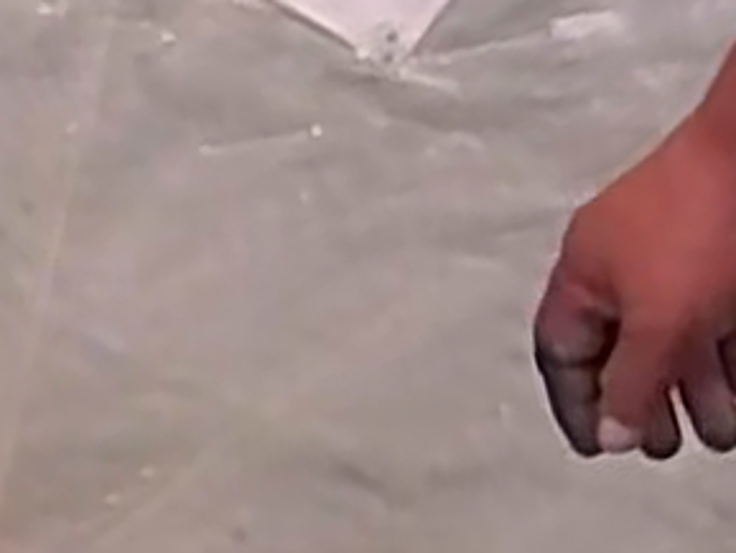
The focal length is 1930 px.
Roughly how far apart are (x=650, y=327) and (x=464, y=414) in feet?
2.693

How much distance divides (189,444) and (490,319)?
0.823 feet

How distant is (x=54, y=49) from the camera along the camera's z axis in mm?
1639

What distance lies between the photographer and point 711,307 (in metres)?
0.623

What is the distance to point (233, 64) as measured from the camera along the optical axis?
1607 mm

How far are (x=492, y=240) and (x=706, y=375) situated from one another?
810mm

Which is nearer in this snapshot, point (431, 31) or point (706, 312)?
point (706, 312)

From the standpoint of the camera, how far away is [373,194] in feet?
5.051

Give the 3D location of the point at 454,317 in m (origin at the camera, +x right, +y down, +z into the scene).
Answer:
(0.067, 0.032, 1.488)

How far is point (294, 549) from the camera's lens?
1.436 metres

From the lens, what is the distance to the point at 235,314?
1522 millimetres

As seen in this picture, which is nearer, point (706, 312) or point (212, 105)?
point (706, 312)

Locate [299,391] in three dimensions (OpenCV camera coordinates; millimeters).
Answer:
(-53, 89, 1491)

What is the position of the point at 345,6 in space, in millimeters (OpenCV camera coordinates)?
(-19, -221, 1594)

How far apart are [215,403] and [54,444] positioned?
0.129 metres

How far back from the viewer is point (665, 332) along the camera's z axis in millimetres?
631

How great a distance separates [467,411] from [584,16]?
0.341m

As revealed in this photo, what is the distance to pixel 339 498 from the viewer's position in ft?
4.748

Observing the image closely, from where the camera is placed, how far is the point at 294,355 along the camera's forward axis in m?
1.506

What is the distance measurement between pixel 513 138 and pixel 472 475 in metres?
0.282
